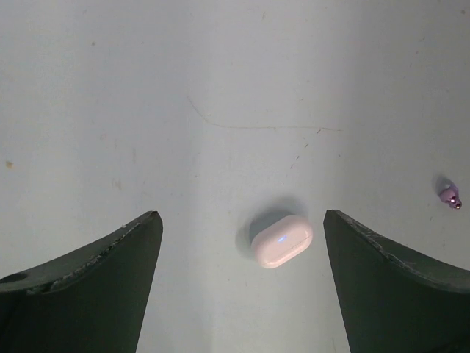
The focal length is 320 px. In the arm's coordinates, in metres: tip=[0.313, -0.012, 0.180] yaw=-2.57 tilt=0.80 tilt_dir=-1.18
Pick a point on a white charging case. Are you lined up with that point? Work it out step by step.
White charging case: pixel (285, 239)
Spot straight below the gripper: (212, 180)
Error right in the picture ≈ 0.069 m
Error up in the picture ≈ -0.057 m
Picture right, in the arm's axes = (cos(yaw), sin(yaw)) = (cos(-2.57), sin(-2.57)) = (-0.841, -0.541)
Picture up, in the arm's axes = (-sin(yaw), cos(yaw)) = (0.541, -0.841)
Move = error right · picture right + error up · picture up = 0.069 · (-0.841, -0.541) + (-0.057) · (0.541, -0.841) = (-0.089, 0.011) m
Goal = tip + move = (0.313, -0.012) + (-0.089, 0.011) = (0.224, -0.001) m
Distance to move = √((-0.089)² + 0.011²) = 0.090 m
Lined up (within 0.02 m)? 0.090 ≥ 0.02, so no
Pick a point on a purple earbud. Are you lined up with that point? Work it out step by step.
Purple earbud: pixel (449, 195)
Spot straight below the gripper: (212, 180)
Error right in the picture ≈ 0.269 m
Error up in the picture ≈ -0.021 m
Picture right, in the arm's axes = (cos(yaw), sin(yaw)) = (cos(-2.57), sin(-2.57)) = (-0.841, -0.541)
Picture up, in the arm's axes = (-sin(yaw), cos(yaw)) = (0.541, -0.841)
Move = error right · picture right + error up · picture up = 0.269 · (-0.841, -0.541) + (-0.021) · (0.541, -0.841) = (-0.238, -0.128) m
Goal = tip + move = (0.313, -0.012) + (-0.238, -0.128) = (0.075, -0.140) m
Distance to move = √((-0.238)² + (-0.128)²) = 0.270 m
Lined up (within 0.02 m)? 0.270 ≥ 0.02, so no
